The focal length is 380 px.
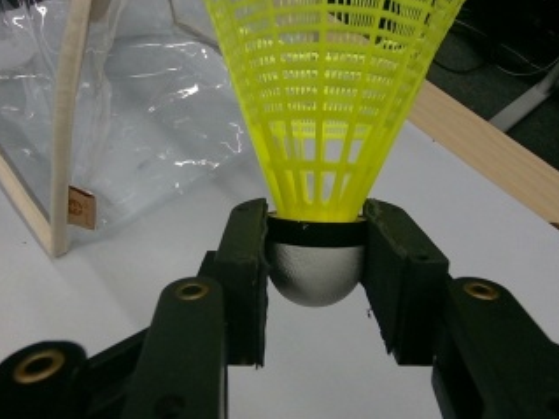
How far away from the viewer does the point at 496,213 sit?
0.322m

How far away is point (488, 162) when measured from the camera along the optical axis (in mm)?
385

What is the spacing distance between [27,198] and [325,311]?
0.765 ft

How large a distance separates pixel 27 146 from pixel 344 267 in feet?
1.056

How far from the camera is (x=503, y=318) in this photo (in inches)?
2.46

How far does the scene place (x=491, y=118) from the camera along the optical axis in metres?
1.314

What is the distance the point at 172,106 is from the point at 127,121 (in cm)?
4.3

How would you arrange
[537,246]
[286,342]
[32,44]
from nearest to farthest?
[286,342] → [537,246] → [32,44]

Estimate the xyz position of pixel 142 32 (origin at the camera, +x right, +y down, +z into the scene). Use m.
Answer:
(-0.145, -0.188, 0.402)

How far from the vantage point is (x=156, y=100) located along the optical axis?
0.356 metres

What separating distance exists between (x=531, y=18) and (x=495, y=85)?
45.8 cm

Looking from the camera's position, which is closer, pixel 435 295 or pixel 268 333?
pixel 435 295

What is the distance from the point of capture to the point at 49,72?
350 mm

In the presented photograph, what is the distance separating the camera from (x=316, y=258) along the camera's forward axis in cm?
8.7

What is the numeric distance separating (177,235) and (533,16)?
1926mm

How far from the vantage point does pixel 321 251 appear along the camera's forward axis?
8.7 centimetres

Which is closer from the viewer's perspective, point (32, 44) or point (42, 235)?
point (42, 235)

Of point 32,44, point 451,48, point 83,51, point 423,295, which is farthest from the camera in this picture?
point 451,48

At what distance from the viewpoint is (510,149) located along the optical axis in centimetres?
39.6

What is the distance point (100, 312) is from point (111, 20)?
0.180 metres

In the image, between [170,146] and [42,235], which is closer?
[42,235]

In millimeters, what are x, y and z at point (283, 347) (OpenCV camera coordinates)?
(2, 91, 249)

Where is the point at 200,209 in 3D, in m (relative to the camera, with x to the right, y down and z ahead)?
(-0.062, 0.000, 0.299)
